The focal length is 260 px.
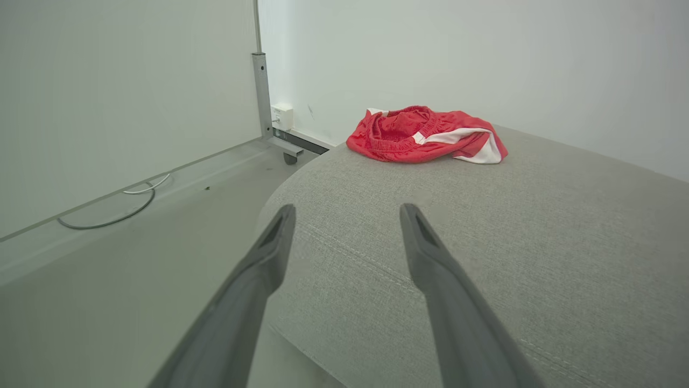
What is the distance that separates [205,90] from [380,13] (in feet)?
1.851

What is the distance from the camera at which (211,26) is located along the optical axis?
714 millimetres

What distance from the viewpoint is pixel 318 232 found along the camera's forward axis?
0.296 meters

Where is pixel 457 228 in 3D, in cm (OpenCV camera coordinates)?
(12.1, 2.5, 27.9)

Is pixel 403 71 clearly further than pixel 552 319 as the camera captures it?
Yes

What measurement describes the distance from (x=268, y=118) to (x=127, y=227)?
0.578 m

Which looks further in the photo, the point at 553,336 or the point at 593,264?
the point at 593,264

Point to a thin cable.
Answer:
[118,220]

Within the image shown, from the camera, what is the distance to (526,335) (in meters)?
0.207

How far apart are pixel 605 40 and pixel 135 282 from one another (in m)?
1.116

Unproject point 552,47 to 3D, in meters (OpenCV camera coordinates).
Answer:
(0.472, -0.361, 0.565)

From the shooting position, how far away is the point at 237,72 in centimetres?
82.8

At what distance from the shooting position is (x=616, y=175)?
353 millimetres

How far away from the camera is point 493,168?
357 mm

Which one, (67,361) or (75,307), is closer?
(67,361)

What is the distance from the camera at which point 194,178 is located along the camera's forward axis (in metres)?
0.878

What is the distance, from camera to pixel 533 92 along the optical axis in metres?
0.621

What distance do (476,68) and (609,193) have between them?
494 mm
